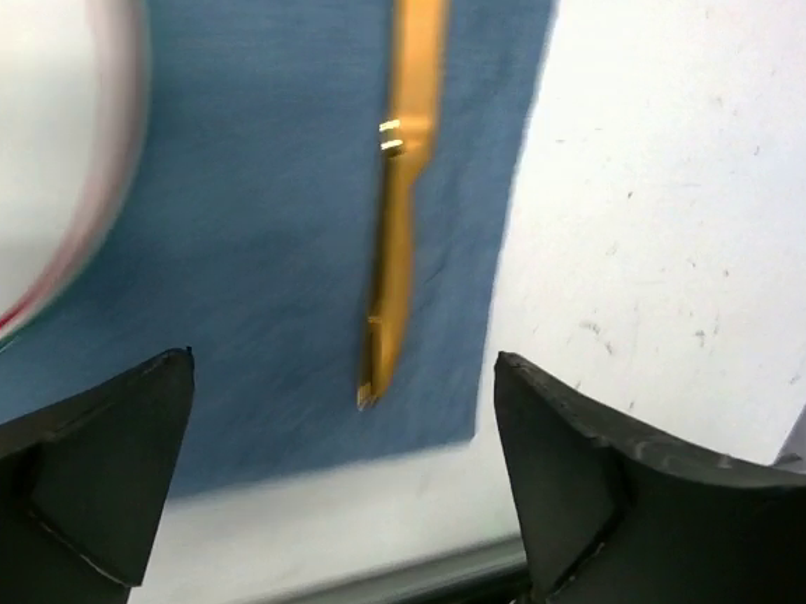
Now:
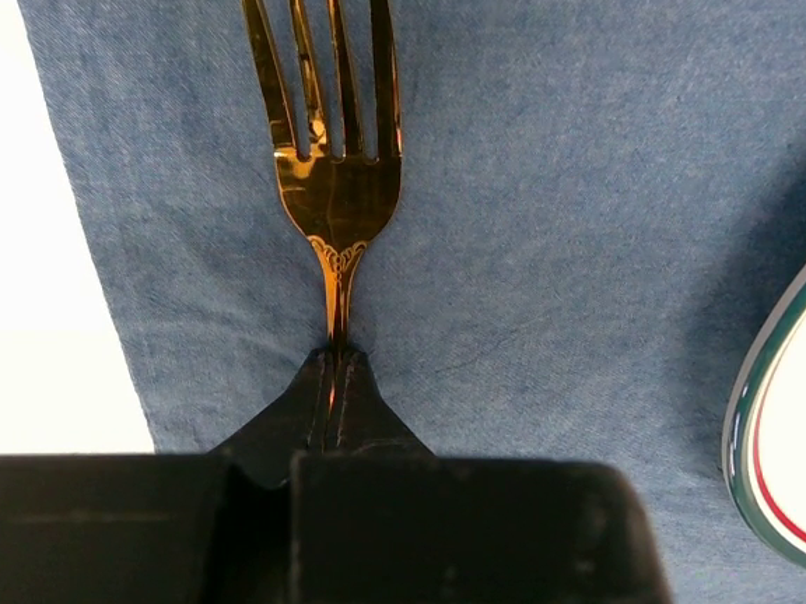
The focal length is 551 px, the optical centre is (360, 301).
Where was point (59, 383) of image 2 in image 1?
out of view
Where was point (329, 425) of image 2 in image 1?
on the gripper
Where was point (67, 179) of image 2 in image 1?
out of view
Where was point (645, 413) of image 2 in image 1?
out of view
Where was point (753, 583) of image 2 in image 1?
out of view
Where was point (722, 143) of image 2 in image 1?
out of view
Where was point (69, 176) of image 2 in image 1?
out of view
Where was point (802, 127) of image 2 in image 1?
out of view
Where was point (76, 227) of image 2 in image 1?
out of view
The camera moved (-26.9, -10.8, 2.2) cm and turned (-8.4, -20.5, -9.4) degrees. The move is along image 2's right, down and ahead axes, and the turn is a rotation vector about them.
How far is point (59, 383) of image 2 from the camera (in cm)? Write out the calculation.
In image 1: out of view, so can't triangulate
Depth by eye ≈ 16.0 cm
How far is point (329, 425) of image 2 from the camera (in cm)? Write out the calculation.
In image 1: it moves with the camera, so can't triangulate
Depth by eye ≈ 9.3 cm
